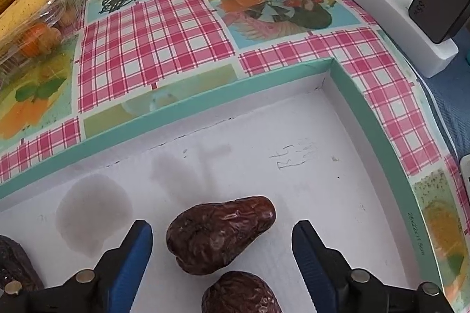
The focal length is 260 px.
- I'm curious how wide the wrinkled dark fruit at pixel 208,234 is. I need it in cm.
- Approximately 3 centimeters
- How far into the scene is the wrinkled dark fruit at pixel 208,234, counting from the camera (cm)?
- Approximately 11 centimeters
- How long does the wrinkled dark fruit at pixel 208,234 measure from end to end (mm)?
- Approximately 53 millimeters
